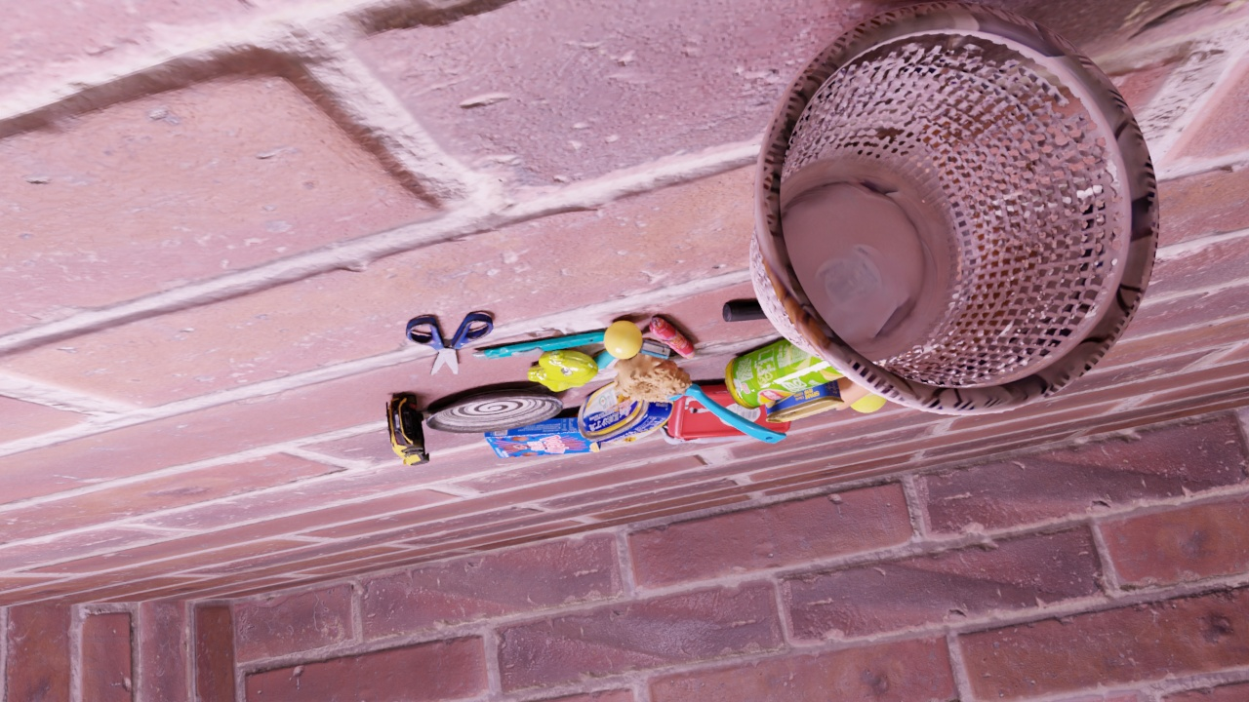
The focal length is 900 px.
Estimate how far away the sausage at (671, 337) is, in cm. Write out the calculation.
Edges: (650, 319), (694, 355)
Physical size parallel to the image plane ~ 6.3 cm
Size in the image = sqrt((694 - 650)**2 + (355 - 319)**2) = 57 px
Distance from the camera = focal length * physical size / size in the image = 900 * 6.3 / 57 = 99.5 cm
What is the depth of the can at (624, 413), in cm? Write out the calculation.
Edges: (578, 412), (671, 412)
Physical size parallel to the image plane ~ 12.3 cm
Size in the image = 671 - 578 = 93 px
Distance from the camera = focal length * physical size / size in the image = 900 * 12.3 / 93 = 119.0 cm
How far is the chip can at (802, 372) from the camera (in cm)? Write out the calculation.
Edges: (730, 393), (884, 401)
Physical size parallel to the image plane ~ 18.7 cm
Size in the image = sqrt((884 - 730)**2 + (401 - 393)**2) = 154 px
Distance from the camera = focal length * physical size / size in the image = 900 * 18.7 / 154 = 109.3 cm
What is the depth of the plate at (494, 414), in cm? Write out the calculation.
Edges: (425, 421), (562, 404)
Physical size parallel to the image plane ~ 18.1 cm
Size in the image = sqrt((562 - 425)**2 + (421 - 404)**2) = 138 px
Distance from the camera = focal length * physical size / size in the image = 900 * 18.1 / 138 = 118.0 cm
